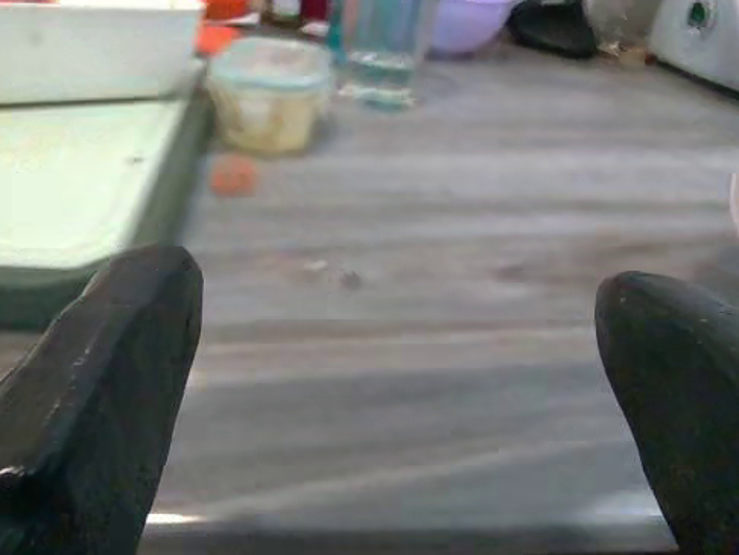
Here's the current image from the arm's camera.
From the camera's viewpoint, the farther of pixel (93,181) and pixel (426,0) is pixel (426,0).
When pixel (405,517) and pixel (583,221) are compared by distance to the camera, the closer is pixel (405,517).
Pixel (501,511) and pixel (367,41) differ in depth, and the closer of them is pixel (501,511).
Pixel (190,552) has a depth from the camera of 158 millimeters.
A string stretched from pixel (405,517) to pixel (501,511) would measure 27 millimeters.
